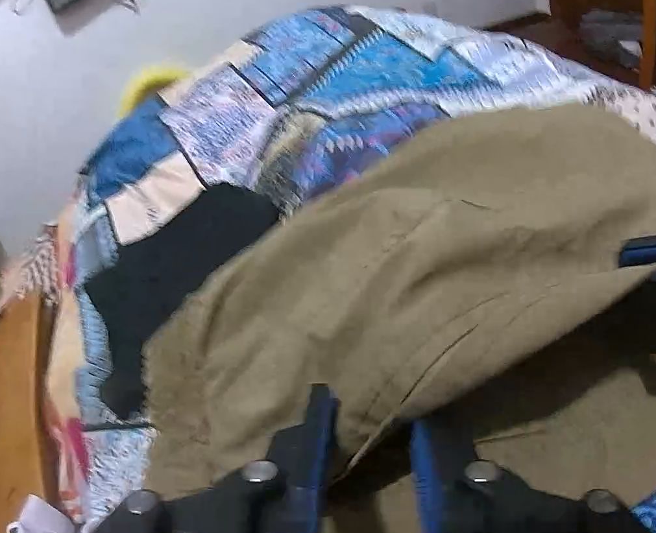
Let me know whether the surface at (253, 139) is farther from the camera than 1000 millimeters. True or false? False.
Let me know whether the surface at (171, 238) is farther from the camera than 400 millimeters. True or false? True.
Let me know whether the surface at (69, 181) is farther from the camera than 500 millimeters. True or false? True.
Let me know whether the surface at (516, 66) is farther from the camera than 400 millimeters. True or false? True.
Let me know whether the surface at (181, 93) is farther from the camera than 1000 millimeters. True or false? False.
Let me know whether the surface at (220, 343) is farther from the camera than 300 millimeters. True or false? False.
